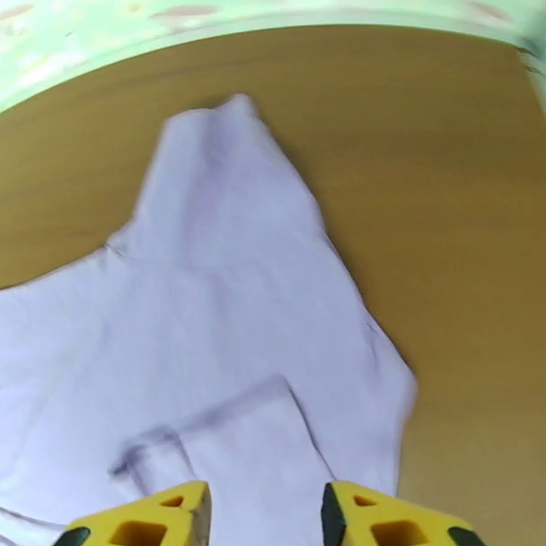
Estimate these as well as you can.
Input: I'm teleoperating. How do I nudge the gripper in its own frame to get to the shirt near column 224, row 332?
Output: Left 42 mm / down 61 mm / forward 172 mm.
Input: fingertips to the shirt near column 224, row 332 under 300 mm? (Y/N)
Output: Y.
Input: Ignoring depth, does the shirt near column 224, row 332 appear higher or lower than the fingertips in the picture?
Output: Higher.
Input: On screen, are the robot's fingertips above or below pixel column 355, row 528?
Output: Above.
